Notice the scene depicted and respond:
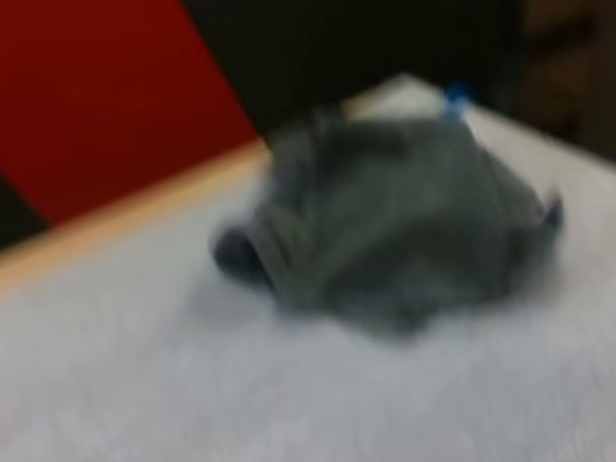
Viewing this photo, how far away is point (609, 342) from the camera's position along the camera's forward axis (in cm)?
51.8

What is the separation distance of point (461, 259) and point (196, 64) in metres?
0.417

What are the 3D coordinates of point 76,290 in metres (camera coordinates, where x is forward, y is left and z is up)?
(0.575, 0.144, -0.037)

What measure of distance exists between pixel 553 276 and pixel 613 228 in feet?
0.212

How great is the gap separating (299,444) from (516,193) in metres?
0.238

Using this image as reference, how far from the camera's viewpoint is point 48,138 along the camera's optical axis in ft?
2.670

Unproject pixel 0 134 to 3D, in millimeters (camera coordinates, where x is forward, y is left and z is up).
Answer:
(783, 257, 81)

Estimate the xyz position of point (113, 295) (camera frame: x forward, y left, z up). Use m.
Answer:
(0.571, 0.120, -0.040)

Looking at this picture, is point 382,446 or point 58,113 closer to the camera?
point 382,446

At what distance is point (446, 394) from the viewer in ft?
1.636

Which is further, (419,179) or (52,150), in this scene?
(52,150)

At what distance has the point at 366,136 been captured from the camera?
0.609 metres

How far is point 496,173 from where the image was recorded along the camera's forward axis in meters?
0.616

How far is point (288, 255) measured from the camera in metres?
0.564

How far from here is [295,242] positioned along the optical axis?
0.576 metres

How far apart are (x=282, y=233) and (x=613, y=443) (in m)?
0.234

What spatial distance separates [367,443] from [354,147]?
224 millimetres

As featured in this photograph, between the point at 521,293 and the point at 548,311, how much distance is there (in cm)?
2.1

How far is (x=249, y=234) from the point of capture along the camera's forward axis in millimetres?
549

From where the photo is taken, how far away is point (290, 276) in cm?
55.5
